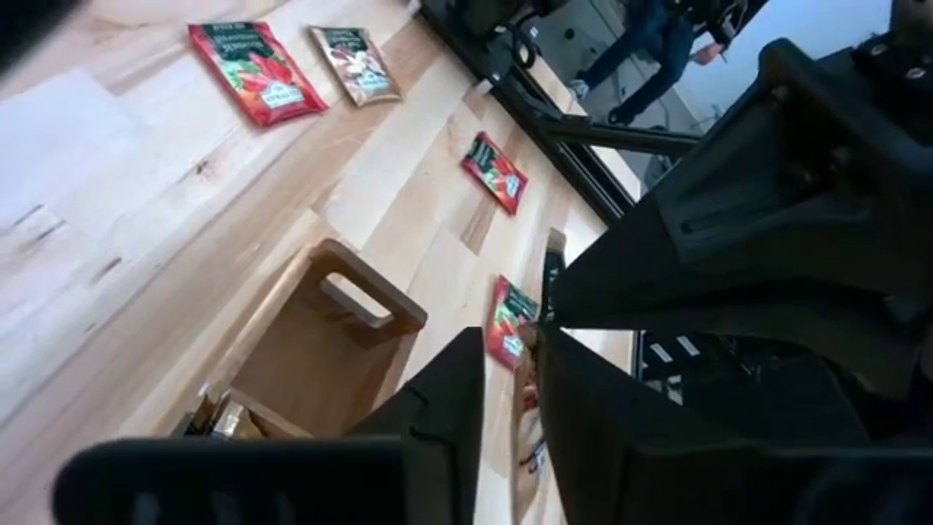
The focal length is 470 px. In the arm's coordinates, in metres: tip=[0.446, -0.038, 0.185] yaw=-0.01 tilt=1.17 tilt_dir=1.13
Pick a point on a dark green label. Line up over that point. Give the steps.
Dark green label: at (344, 38)
Where the gripper would land: (215, 479)
Offset right in the image ≈ -0.011 m (measured parallel to the ground, though from here the point appears right of the landing spot)
Offset up in the image ≈ 0.333 m
Image right, in the arm's axes = (cos(yaw), sin(yaw)) = (cos(-0.01), sin(-0.01)) = (1.000, -0.010)
Image up, in the arm's axes = (-sin(yaw), cos(yaw)) = (0.010, 1.000)
Move = offset right × image right + offset up × image up = -0.011 × (1.000, -0.010) + 0.333 × (0.010, 1.000) = (-0.008, 0.333) m
New position = tip + move = (0.446, -0.038) + (-0.008, 0.333) = (0.438, 0.295) m
Distance to move = √((-0.008)² + 0.333²) = 0.333 m
Lined up already (within 0.02 m)? 0.333 ≥ 0.02, so no
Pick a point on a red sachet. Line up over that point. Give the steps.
Red sachet: at (241, 50)
Where the gripper would land: (215, 479)
Offset right in the image ≈ -0.071 m (measured parallel to the ground, though from here the point appears right of the landing spot)
Offset up in the image ≈ 0.251 m
Image right, in the arm's axes = (cos(yaw), sin(yaw)) = (cos(-0.01), sin(-0.01)) = (1.000, -0.010)
Image up, in the arm's axes = (-sin(yaw), cos(yaw)) = (0.010, 1.000)
Move = offset right × image right + offset up × image up = -0.071 × (1.000, -0.010) + 0.251 × (0.010, 1.000) = (-0.068, 0.252) m
New position = tip + move = (0.446, -0.038) + (-0.068, 0.252) = (0.378, 0.214) m
Distance to move = √((-0.068)² + 0.252²) = 0.261 m
Lined up already (within 0.02 m)? 0.261 ≥ 0.02, so no
